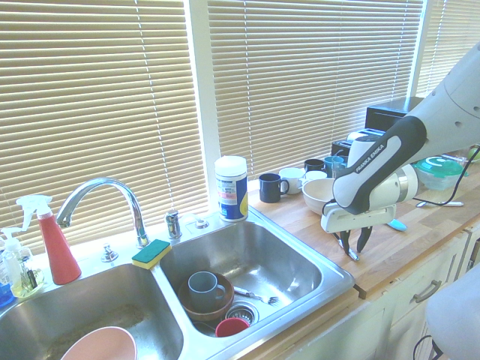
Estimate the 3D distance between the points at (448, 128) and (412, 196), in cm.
23.1
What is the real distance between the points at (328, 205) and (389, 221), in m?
0.187
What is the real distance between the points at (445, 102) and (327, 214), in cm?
39.1
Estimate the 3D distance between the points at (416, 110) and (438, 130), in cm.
4.9
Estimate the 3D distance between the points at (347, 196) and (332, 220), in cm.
18.1
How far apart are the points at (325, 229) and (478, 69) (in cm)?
48.4
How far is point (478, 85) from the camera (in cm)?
39.3
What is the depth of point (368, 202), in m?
0.591
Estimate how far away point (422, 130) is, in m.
0.458
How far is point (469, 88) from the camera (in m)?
0.404
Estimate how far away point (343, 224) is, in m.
0.780
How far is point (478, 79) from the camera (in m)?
0.391
